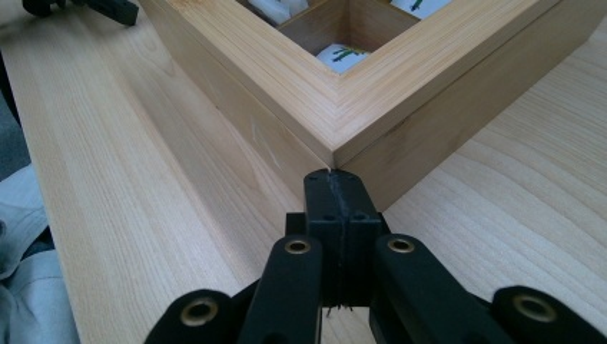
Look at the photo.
Quick one: depth of pixel (169, 17), in centimetres? Leave out the unit.
Answer:
17.3
Need depth of pixel (510, 267) from the camera. Use centimetres. Leave out the unit.
Answer:
14.9
What distance is pixel (540, 274) from the camera at, in centimetres? Leave out the unit.
Answer:
14.6
Does pixel (518, 271) lie farther from the camera than pixel (70, 169)? Write 1 for yes and 0 for no.
Answer:
0
Can you tell how far pixel (221, 101) is from the camera, in centimetres? Leave out the unit.
Answer:
20.3
